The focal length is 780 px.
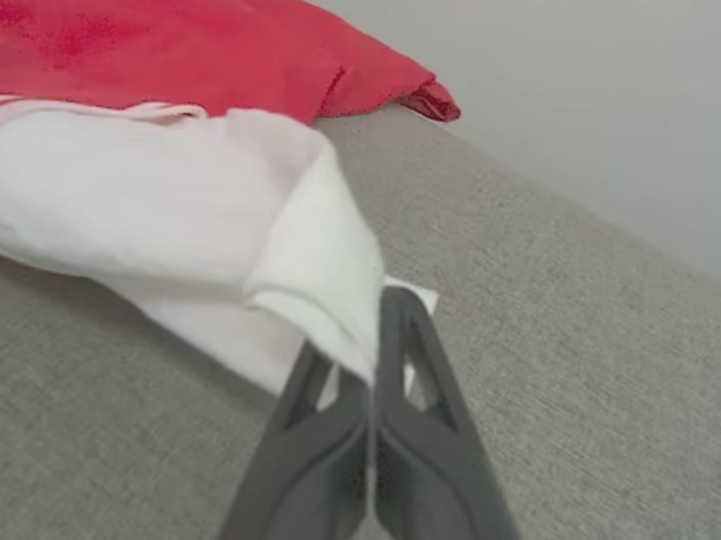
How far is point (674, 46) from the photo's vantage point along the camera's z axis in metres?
0.432

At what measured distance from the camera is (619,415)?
0.765ft

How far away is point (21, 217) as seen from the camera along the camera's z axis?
0.138 metres

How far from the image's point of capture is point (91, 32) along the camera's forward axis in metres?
0.255

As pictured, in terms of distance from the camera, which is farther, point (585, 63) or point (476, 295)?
point (585, 63)

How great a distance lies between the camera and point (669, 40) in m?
0.431

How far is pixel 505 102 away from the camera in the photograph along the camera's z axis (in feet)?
1.638

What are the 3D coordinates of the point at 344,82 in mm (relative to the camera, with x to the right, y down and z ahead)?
(-6, -78, 315)

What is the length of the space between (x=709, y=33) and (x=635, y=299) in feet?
0.716

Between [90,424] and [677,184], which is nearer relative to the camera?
[90,424]

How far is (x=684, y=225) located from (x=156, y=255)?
0.433 meters

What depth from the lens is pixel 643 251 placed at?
31.9 centimetres

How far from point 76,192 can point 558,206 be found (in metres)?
0.227

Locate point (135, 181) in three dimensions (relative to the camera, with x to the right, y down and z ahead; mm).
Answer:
(-40, -16, 136)

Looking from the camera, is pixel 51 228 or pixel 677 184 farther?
pixel 677 184

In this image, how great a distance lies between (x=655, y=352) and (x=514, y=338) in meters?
0.055

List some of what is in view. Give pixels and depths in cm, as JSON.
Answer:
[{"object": "garment", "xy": [69, 7], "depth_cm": 25.6}]

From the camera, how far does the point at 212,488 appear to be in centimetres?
18.0
